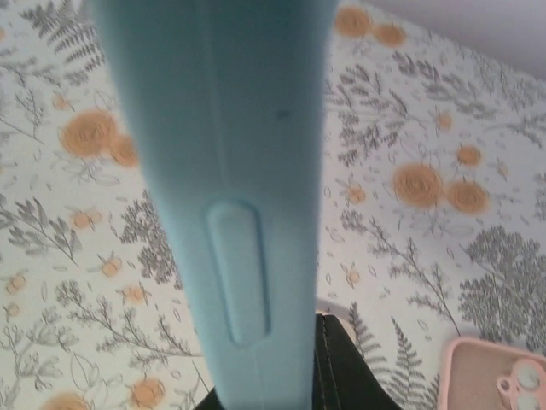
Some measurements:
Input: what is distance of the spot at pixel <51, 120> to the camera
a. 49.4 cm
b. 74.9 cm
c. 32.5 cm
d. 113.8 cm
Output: c. 32.5 cm
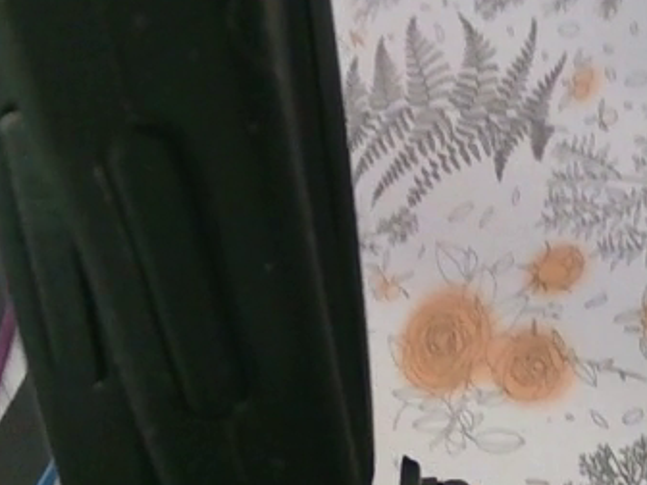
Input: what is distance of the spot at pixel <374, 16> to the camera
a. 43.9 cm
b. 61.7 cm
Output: a. 43.9 cm
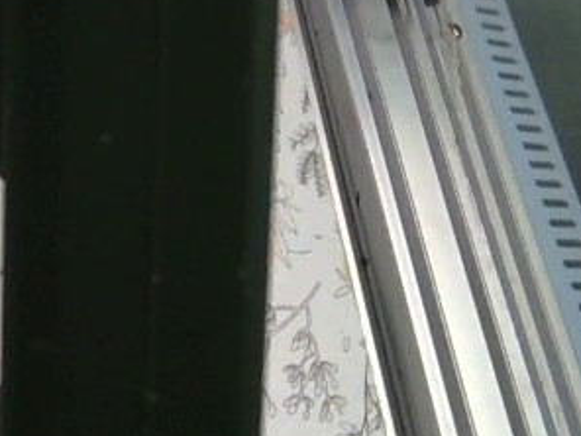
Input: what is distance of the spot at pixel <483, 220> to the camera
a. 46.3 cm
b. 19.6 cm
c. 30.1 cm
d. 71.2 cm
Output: a. 46.3 cm
